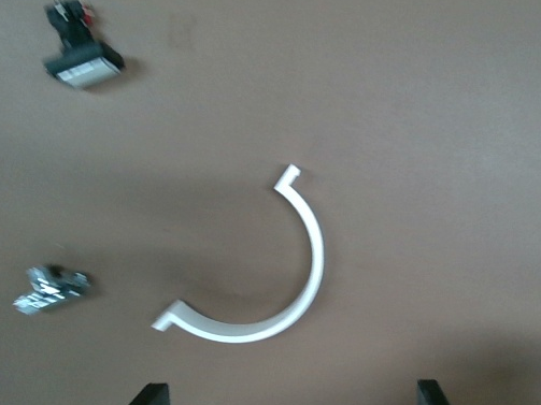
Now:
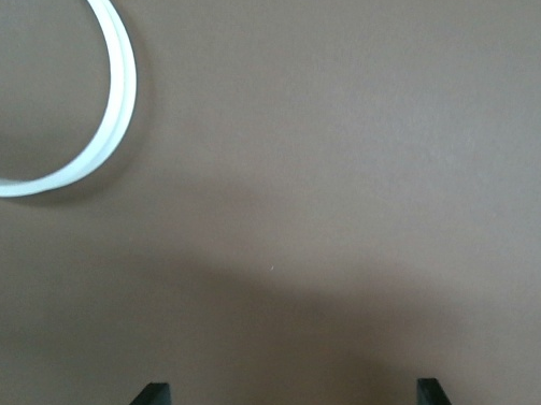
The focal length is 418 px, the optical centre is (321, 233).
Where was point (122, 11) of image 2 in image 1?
[307, 197]
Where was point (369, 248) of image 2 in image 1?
[505, 325]
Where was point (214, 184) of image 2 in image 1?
[384, 300]
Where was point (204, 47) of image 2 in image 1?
[366, 209]
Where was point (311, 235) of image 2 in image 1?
[460, 324]
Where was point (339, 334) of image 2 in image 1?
[491, 392]
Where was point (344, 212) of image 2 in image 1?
[482, 302]
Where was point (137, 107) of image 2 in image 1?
[324, 259]
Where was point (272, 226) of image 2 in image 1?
[430, 322]
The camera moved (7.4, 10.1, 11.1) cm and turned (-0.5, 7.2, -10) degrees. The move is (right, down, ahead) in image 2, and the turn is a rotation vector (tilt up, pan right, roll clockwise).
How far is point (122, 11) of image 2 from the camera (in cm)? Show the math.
Same point in image 1: (307, 197)
Lens distortion: small
With the camera's turn undone = (307, 197) rotated by (0.5, -7.2, 10) degrees = (261, 186)
Disparity in y = 186 - 11 = 175 px
Pixels from centre = 186 - 233 = -47 px
Depth = (focal length * move down - pixels from centre * move ahead) / disparity = (418 * 10.1 - (-47) * 11.1) / 175 = (4221.8 - (-521.7)) / 175 = 4743.5 / 175 = 27.1 cm
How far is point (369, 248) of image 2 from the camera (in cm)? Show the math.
Same point in image 1: (505, 325)
Lens distortion: small
With the camera's turn undone = (505, 325) rotated by (0.5, -7.2, 10) degrees = (428, 342)
Disparity in y = 342 - 248 = 94 px
Pixels from centre = 342 - 233 = 109 px
Depth = (focal length * move down - pixels from centre * move ahead) / disparity = (418 * 10.1 - 109 * 11.1) / 94 = (4221.8 - 1209.9) / 94 = 3011.9 / 94 = 32.0 cm
